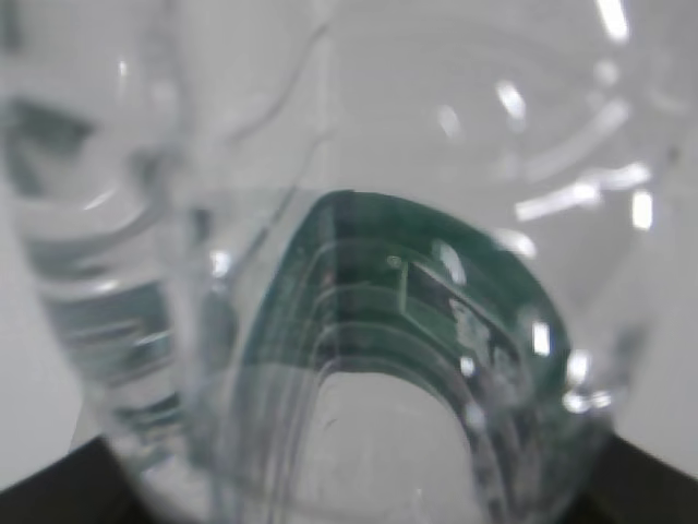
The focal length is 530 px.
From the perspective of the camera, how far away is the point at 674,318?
0.365m

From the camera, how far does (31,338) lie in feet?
1.233

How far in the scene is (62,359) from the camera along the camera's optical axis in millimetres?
416

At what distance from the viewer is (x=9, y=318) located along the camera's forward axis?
1.152 ft

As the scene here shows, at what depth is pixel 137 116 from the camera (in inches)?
13.20

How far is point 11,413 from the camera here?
0.360 meters

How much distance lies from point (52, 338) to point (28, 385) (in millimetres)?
37

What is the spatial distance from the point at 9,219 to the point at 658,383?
1.428ft

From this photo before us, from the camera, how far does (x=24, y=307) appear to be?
36.7cm

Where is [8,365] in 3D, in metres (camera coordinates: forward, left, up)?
(0.353, 0.225, -0.080)

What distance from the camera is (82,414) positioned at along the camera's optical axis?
0.455 m

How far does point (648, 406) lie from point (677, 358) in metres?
0.039

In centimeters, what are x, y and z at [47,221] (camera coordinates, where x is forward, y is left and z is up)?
(32.9, 18.5, 1.3)

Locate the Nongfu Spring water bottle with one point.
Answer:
[360, 328]
